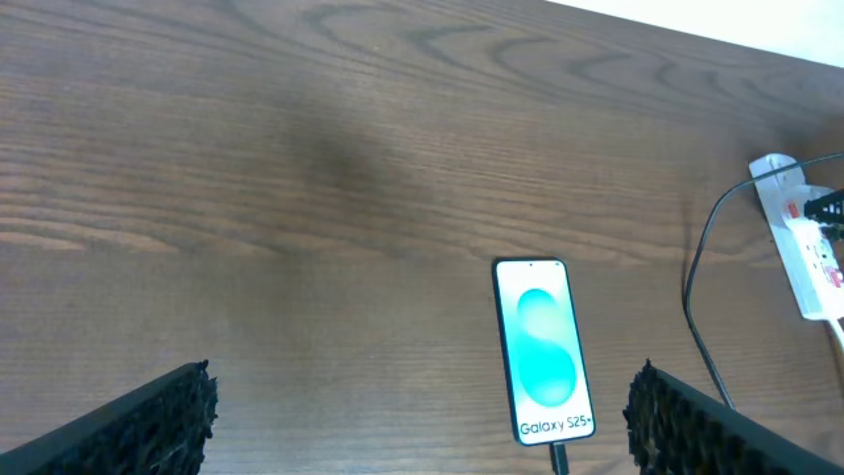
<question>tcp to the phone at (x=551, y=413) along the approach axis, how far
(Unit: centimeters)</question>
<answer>18.8</answer>
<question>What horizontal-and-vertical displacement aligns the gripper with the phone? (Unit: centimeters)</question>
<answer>right 10.7, then down 21.9</answer>
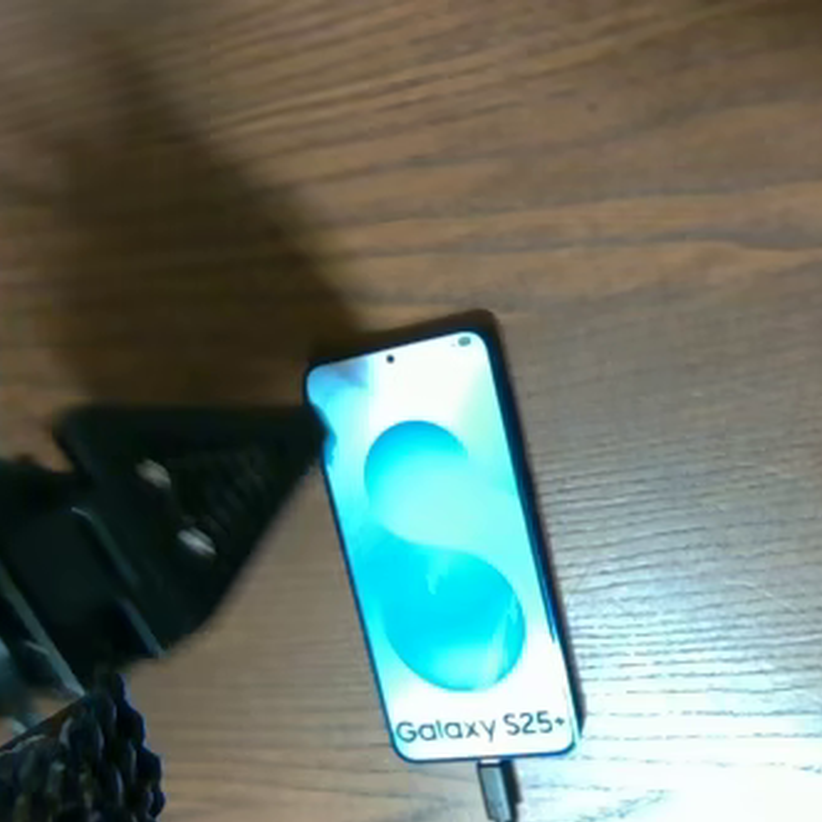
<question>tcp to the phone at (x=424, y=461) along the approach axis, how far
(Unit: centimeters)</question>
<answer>18.4</answer>
